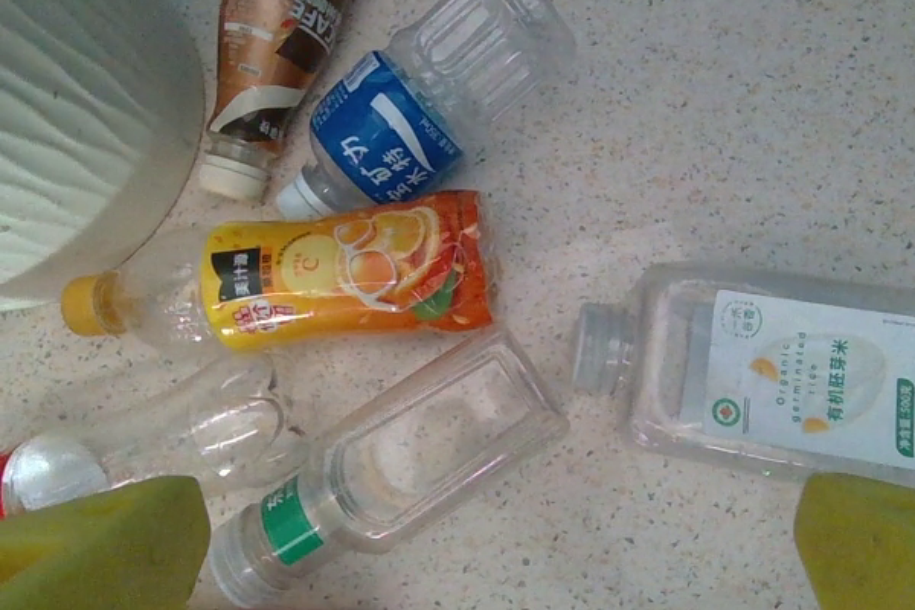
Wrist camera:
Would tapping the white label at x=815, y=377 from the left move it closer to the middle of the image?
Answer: no
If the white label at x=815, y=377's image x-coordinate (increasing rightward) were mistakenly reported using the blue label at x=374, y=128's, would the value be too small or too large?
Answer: too small
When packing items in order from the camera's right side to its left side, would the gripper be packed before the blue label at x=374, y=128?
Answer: yes
